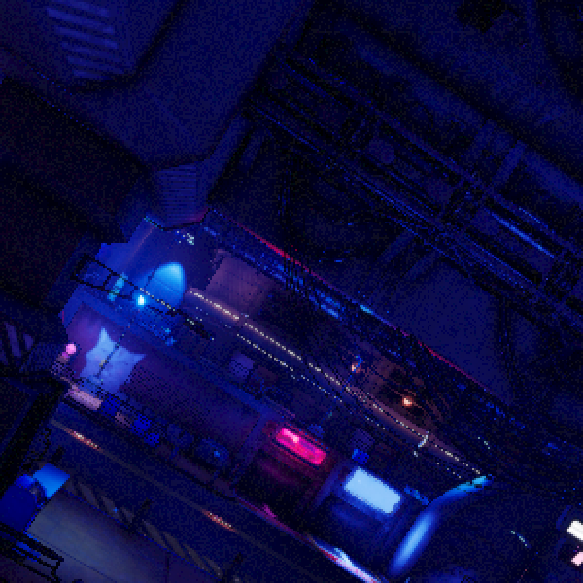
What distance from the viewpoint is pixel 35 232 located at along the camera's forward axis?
12.1 m

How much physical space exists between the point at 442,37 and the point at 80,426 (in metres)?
19.5

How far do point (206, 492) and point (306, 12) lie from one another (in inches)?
811

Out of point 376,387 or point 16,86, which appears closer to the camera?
point 16,86

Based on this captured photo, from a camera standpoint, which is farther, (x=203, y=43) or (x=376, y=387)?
(x=376, y=387)

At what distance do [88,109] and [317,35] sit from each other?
5.68m

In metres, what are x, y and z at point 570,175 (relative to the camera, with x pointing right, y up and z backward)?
(6.08, 2.36, -15.06)

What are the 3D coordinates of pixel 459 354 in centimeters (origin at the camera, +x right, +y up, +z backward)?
(435, -178, -1671)

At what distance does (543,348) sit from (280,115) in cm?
957

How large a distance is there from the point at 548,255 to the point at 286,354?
28999mm

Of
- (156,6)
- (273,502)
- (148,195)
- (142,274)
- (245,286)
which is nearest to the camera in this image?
(156,6)

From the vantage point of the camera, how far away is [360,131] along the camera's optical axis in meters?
13.0

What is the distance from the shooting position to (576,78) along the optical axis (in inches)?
428

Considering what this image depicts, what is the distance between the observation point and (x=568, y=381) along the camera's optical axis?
1616 cm

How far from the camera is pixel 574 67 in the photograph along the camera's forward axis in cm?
1082

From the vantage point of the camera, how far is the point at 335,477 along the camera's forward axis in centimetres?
3572

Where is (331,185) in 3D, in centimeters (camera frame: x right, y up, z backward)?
(93, 252, -1671)

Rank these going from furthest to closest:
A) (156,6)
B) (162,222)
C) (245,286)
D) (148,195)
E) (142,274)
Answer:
1. (142,274)
2. (245,286)
3. (162,222)
4. (148,195)
5. (156,6)

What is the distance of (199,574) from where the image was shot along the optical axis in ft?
50.4

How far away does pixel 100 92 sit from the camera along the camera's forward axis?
10.6 metres

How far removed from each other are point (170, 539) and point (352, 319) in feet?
56.5

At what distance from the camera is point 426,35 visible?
13749mm
